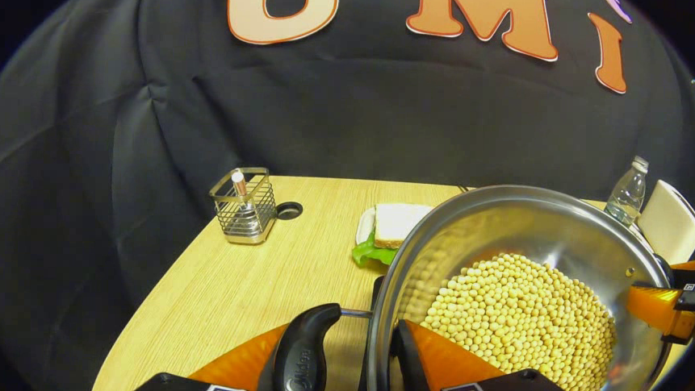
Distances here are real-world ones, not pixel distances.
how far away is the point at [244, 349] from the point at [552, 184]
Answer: Around 806 mm.
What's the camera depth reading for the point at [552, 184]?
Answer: 569 mm from the camera.
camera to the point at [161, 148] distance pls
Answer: Approximately 529 mm.
